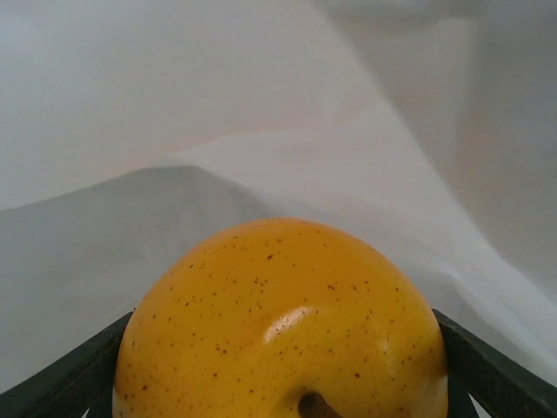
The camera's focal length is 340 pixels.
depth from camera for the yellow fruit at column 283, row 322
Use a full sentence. The camera sees the yellow fruit at column 283, row 322 at a depth of 6.6 cm.
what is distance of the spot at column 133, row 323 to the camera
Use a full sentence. Seen from the camera, the spot at column 133, row 323 lies at a depth of 7.6 cm.
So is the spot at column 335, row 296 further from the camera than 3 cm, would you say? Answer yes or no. Yes
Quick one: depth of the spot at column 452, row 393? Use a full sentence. In this image, the depth of the spot at column 452, row 393 is roughly 8.0 cm.
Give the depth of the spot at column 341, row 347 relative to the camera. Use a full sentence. In camera coordinates, the spot at column 341, row 347 has a depth of 6.8 cm.
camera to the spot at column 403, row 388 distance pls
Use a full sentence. From the lens, the spot at column 403, row 388 is about 6.8 cm away.
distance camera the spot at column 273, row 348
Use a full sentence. The spot at column 273, row 348 sits 6.4 cm from the camera.
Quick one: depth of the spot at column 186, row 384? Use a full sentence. From the lens, the spot at column 186, row 384 is about 6.2 cm away.
